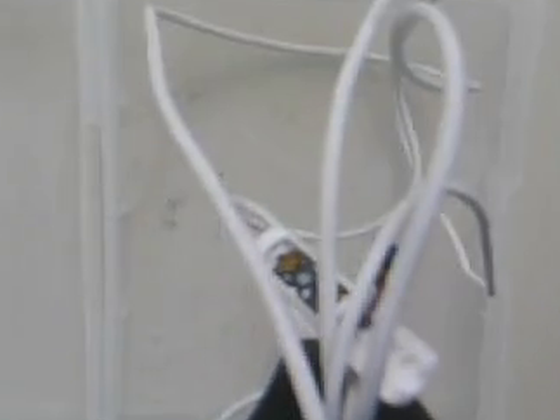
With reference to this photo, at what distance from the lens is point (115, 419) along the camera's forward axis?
8.43 inches

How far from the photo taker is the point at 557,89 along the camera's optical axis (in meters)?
0.197

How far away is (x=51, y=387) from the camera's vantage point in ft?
0.693

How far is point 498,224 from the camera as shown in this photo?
0.206m

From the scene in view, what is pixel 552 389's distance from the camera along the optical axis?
8.61 inches

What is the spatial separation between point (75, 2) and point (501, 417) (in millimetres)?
145

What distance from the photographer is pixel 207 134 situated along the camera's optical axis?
0.196 meters

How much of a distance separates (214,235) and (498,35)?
0.081 meters

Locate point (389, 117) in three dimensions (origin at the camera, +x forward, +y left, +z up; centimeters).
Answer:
(19.7, -2.5, 2.2)

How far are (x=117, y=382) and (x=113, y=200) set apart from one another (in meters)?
0.046

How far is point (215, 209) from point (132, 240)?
2.1cm

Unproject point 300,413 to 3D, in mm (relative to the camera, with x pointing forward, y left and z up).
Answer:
(94, -2, -22)

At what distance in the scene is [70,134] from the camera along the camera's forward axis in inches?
7.65

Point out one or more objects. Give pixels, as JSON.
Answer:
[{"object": "white earphone cable", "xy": [333, 170]}]

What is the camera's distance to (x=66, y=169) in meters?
0.197
